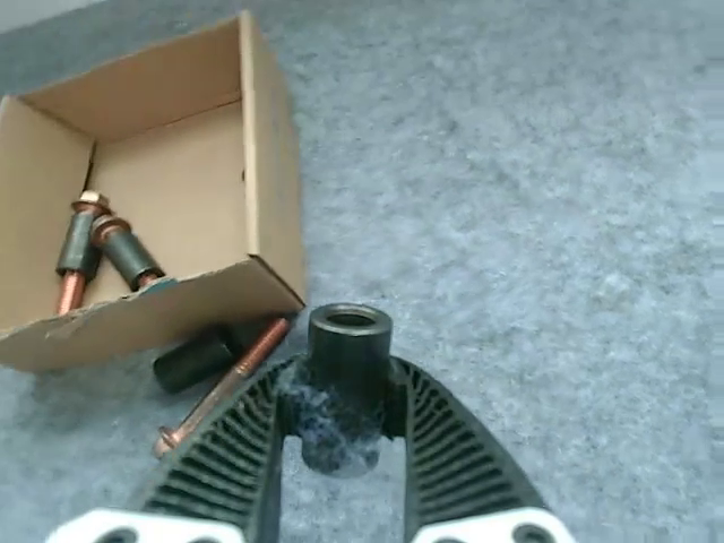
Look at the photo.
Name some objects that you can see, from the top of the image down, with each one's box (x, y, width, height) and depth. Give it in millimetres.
1. cardboard box: [0, 12, 304, 359]; 311 mm
2. copper bolt: [57, 191, 55, 125]; 267 mm
3. copper bolt: [137, 272, 25, 16]; 251 mm
4. copper bolt: [154, 318, 137, 140]; 206 mm

